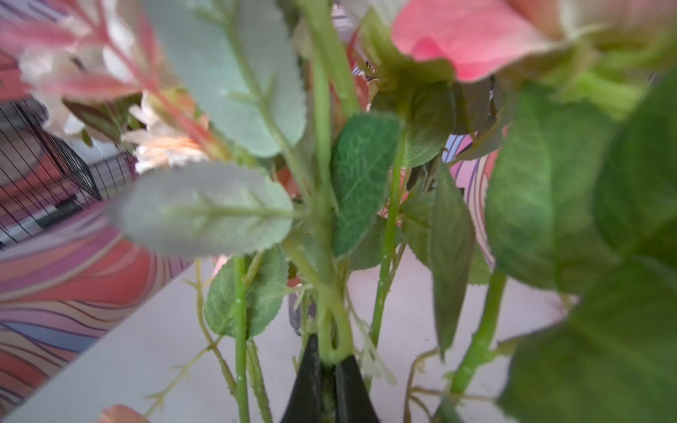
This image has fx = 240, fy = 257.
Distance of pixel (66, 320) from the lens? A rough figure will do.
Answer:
~18 inches
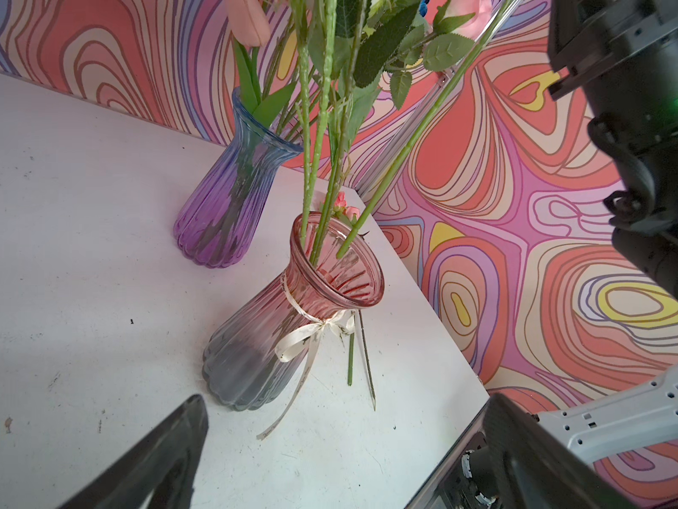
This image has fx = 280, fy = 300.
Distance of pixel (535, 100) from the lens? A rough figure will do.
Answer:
~28 inches
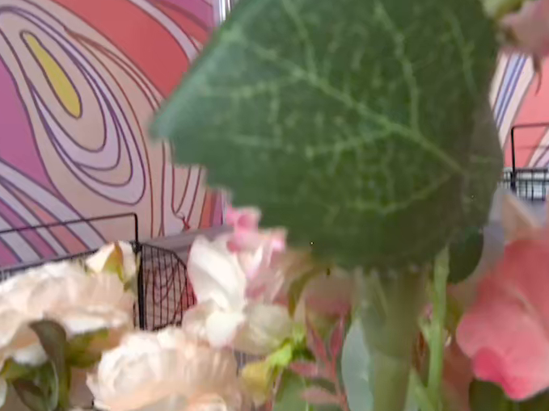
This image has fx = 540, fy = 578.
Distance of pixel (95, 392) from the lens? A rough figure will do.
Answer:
~9 inches
